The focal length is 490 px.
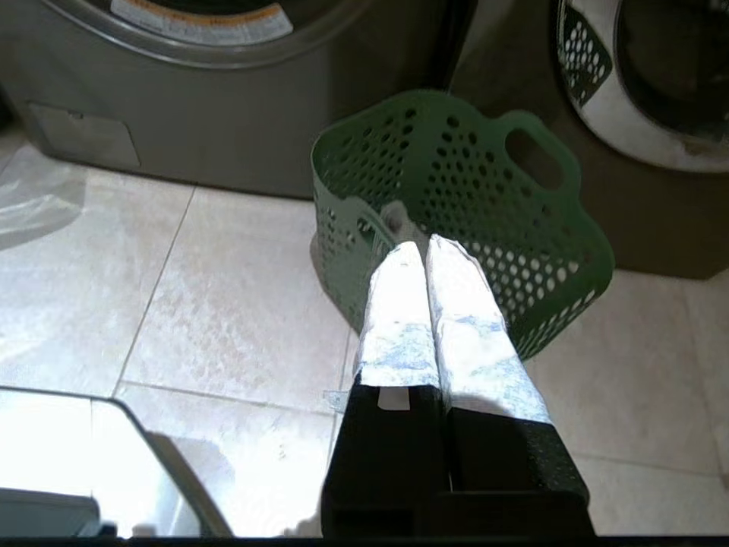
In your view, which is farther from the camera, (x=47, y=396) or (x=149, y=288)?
(x=149, y=288)

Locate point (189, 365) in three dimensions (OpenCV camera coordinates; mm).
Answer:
(-274, 144, 779)

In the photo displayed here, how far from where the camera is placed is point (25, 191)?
90.3cm

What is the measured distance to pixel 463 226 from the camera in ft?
2.72

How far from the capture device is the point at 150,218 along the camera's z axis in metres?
0.91

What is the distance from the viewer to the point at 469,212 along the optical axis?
802mm

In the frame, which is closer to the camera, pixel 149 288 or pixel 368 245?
pixel 368 245

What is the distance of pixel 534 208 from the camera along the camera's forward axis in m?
0.69

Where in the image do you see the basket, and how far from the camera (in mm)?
(478, 160), 732 mm

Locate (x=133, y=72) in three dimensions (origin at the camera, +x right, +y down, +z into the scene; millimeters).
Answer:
(-342, -298, 736)

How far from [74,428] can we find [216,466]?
0.885 feet

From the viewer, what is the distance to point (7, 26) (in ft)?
2.30

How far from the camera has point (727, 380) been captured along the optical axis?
0.89 m

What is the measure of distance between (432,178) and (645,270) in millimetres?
499

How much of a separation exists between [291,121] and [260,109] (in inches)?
2.04

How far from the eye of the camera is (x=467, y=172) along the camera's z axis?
762 mm

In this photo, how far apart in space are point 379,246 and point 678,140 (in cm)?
44.6
